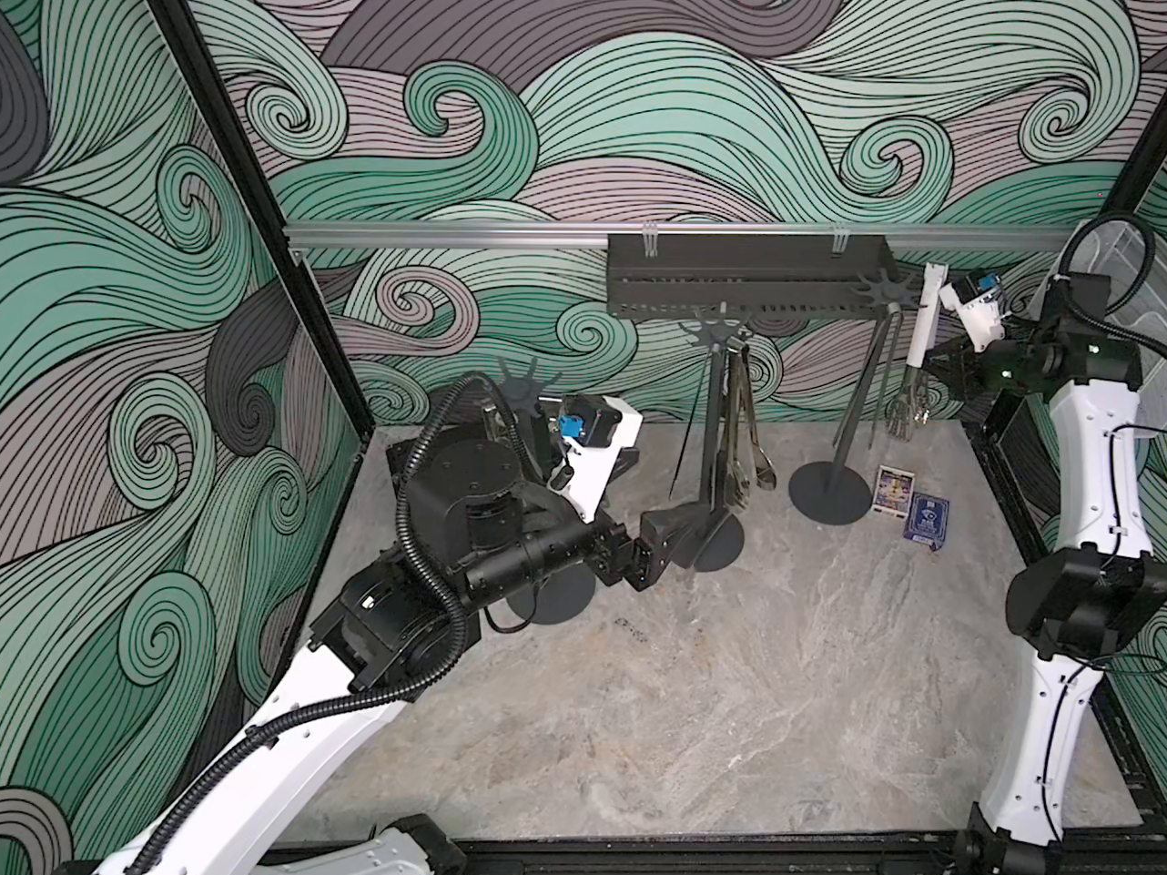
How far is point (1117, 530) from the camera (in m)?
0.583
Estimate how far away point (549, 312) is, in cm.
110.5
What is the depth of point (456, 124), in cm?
87.7
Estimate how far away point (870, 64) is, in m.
0.825
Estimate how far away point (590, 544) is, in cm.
51.9
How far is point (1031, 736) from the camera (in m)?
0.637
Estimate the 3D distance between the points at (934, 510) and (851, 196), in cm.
51.0
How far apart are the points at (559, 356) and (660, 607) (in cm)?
48.0
